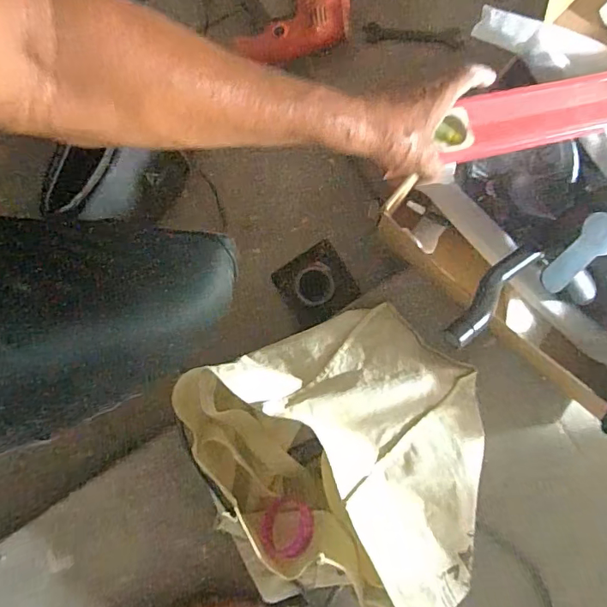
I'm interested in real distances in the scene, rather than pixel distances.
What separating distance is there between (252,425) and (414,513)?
199mm

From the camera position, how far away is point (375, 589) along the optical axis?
510 millimetres

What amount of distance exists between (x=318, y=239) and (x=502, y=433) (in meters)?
0.36

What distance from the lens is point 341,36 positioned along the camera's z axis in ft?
1.97

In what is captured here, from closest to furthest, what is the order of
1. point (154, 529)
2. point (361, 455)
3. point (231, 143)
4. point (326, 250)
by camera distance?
point (231, 143) < point (361, 455) < point (154, 529) < point (326, 250)

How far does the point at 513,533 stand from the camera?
61.7 cm

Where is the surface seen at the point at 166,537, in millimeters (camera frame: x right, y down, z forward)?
(-157, 266, 599)

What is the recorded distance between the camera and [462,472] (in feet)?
1.79

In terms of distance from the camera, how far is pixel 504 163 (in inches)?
21.88

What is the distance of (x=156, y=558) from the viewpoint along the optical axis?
23.38 inches

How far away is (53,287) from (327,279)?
0.37 meters

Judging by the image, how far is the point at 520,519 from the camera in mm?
619

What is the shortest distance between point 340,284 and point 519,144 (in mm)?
320

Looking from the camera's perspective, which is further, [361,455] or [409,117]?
[361,455]

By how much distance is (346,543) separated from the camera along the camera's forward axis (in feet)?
1.75

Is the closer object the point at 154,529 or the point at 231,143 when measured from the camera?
the point at 231,143

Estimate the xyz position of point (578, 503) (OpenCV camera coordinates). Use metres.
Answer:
(0.338, 0.241, 0.614)

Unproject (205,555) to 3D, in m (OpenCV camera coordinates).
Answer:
(-0.110, 0.282, 0.589)

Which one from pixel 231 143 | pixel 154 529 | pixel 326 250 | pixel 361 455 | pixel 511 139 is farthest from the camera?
pixel 326 250

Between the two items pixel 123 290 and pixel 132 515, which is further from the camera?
pixel 132 515

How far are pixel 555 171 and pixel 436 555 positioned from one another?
0.43 m

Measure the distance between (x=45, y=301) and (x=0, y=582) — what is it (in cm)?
35.1

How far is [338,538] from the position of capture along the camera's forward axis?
1.763ft
